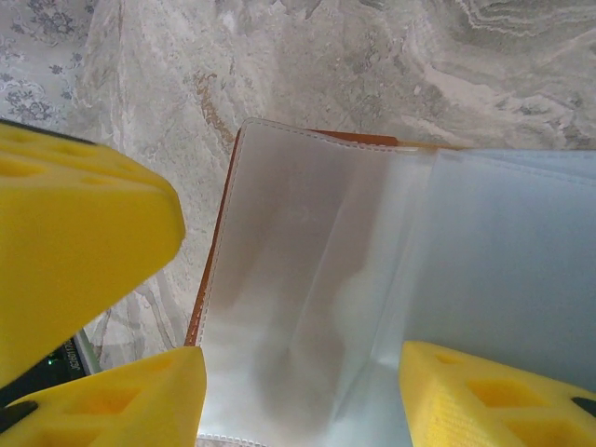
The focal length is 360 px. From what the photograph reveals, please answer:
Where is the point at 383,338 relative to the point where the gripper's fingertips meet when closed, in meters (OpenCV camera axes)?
(0.022, -0.004, 0.007)

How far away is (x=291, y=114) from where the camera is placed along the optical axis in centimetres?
15.9

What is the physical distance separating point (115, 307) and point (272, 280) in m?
0.20

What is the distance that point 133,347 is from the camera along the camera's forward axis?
0.23 meters

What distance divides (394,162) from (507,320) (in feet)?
0.17

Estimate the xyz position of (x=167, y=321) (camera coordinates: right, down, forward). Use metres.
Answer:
(-0.076, 0.056, 0.208)

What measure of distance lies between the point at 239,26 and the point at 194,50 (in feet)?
0.16

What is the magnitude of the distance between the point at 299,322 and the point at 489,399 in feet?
0.19

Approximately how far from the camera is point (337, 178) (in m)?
0.11

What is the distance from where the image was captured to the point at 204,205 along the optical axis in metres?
0.20

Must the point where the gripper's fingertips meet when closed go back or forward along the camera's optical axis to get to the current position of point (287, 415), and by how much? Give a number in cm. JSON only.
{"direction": "forward", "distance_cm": 1.9}

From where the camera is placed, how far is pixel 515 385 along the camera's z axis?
0.07 metres

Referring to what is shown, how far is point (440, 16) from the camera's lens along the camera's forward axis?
116mm

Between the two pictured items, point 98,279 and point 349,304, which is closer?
point 98,279

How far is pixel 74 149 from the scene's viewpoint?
0.287 feet

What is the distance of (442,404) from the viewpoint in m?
0.07

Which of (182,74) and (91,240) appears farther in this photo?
(182,74)

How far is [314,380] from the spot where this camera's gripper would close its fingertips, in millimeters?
21

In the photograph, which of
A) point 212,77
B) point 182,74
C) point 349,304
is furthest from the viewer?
point 182,74

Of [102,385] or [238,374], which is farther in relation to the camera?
[238,374]

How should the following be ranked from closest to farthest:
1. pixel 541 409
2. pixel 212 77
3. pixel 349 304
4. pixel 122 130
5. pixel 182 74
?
pixel 541 409, pixel 349 304, pixel 212 77, pixel 182 74, pixel 122 130

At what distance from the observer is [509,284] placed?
84 mm

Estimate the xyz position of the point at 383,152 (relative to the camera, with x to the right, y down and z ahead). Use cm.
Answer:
(2.5, -2.2, 10.9)

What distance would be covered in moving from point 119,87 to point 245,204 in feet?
0.90

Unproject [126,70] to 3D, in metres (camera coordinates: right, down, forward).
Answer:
(-0.152, -0.135, 0.317)

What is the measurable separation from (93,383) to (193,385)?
0.02 meters

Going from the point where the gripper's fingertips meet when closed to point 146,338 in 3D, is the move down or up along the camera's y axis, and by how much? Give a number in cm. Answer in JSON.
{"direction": "down", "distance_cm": 3.5}
